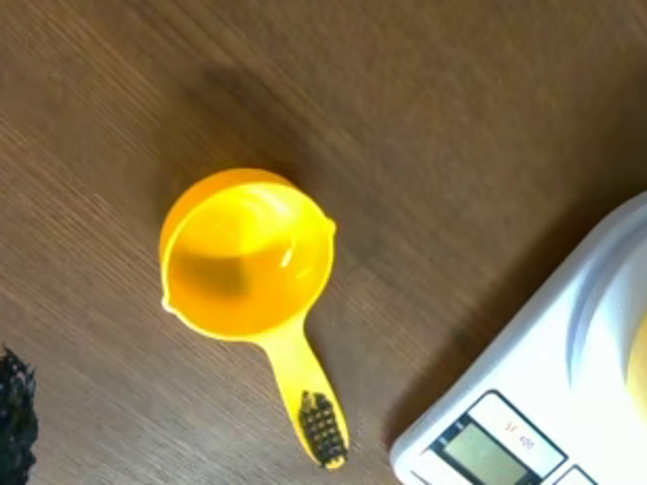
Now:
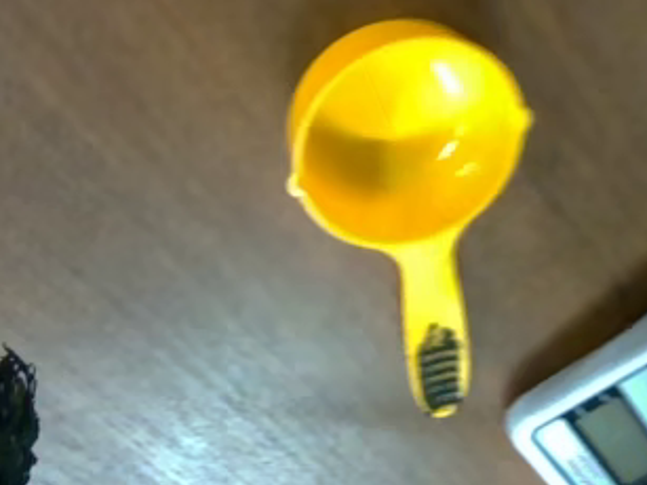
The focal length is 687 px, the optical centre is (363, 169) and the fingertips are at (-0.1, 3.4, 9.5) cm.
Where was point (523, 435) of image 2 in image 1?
[404, 470]
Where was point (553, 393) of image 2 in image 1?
[420, 429]
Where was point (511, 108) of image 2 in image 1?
[323, 220]
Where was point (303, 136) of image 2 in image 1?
[166, 267]
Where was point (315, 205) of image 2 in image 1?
[186, 316]
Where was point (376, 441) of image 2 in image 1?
out of view
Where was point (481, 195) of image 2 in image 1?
[315, 287]
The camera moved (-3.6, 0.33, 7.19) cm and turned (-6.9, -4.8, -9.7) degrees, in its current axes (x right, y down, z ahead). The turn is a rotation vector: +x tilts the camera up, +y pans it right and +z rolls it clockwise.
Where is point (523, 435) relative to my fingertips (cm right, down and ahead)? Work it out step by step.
In image 1: (404, 470)
Lens distortion: small
With the camera's turn undone = (404, 470) rotated by (6.9, 4.8, 9.7) degrees = (416, 385)
Shift in x = 416 - 523 = -107 px
Pixels from centre = 416 - 363 = 53 px
Depth = (focal length * move right - pixels from centre * move ahead) / shift = (687 * (-3.6) - 53 * 7.19) / (-107) = (-2473.2 - 381.07) / (-107) = -2854.27 / (-107) = 26.7 cm
Right of the camera = (x - centre x) * depth / focal length = (523 - 363) * 26.7 / 687 = 6.2 cm
Down from the camera = (y - centre y) * depth / focal length = (435 - 169) * 26.7 / 687 = 10.3 cm
Offset = (right, down, depth) - fingertips = (6.2, 10.3, 26.7) - (-0.1, 3.4, 9.5) = (6.3, 6.9, 17.2) cm
Between the fingers? no
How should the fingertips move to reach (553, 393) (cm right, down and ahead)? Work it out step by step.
In image 1: (420, 429)
Lens distortion: small
With the camera's turn undone = (420, 429) rotated by (6.9, 4.8, 9.7) degrees = (438, 350)
Shift in x = 438 - 553 = -115 px
Pixels from centre = 438 - 363 = 75 px
Depth = (focal length * move right - pixels from centre * move ahead) / shift = (687 * (-3.6) - 75 * 7.19) / (-115) = (-2473.2 - 539.25) / (-115) = -3012.45 / (-115) = 26.2 cm
Right of the camera = (x - centre x) * depth / focal length = (553 - 363) * 26.2 / 687 = 7.2 cm
Down from the camera = (y - centre y) * depth / focal length = (393 - 169) * 26.2 / 687 = 8.5 cm
Offset = (right, down, depth) - fingertips = (7.2, 8.5, 26.2) - (-0.1, 3.4, 9.5) = (7.3, 5.1, 16.7) cm
Between the fingers? no
